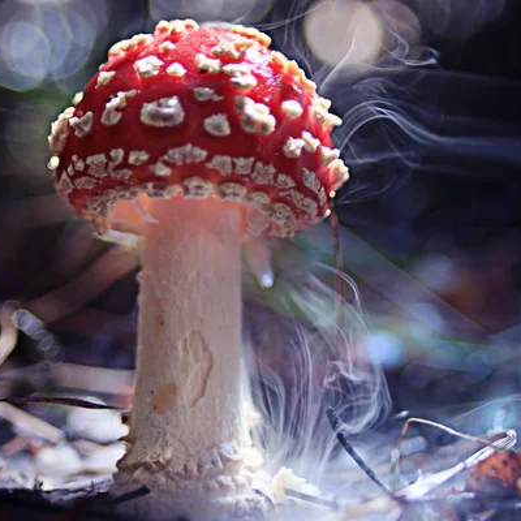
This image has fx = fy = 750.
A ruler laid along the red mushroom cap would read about 6.3 centimeters.
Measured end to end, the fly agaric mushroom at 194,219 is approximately 11.8 centimeters.
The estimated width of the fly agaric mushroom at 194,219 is 6.2 centimeters.
